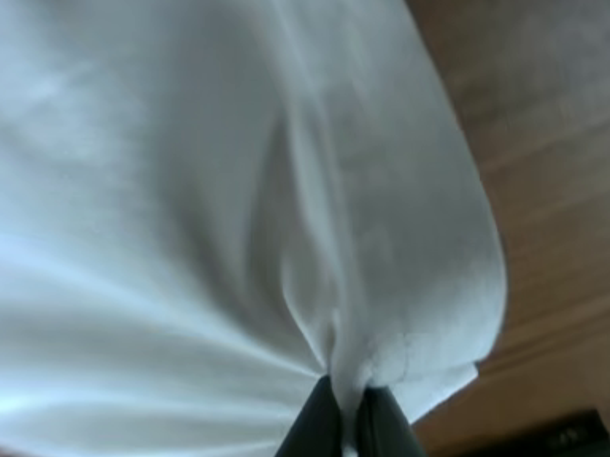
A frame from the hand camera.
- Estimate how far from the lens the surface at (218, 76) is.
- 6 inches, roughly.
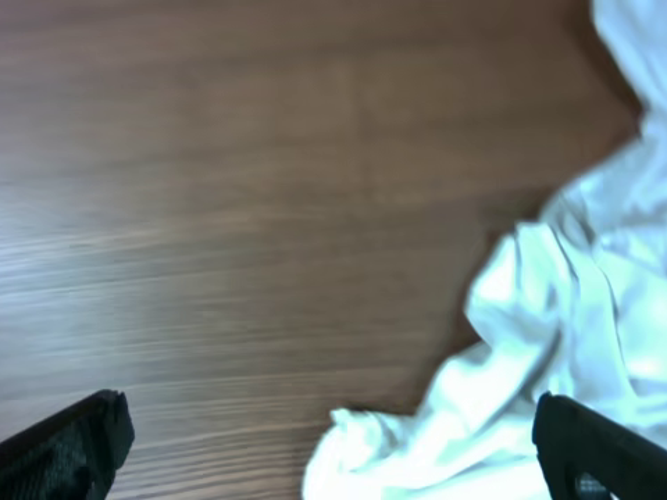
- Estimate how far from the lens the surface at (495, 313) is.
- 10 inches, roughly.
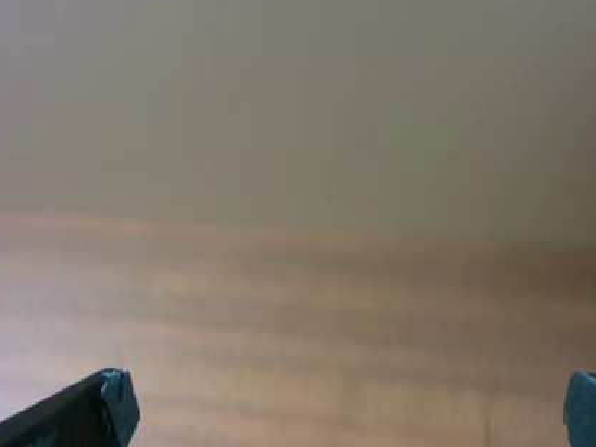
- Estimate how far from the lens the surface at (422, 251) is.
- 23 inches, roughly.
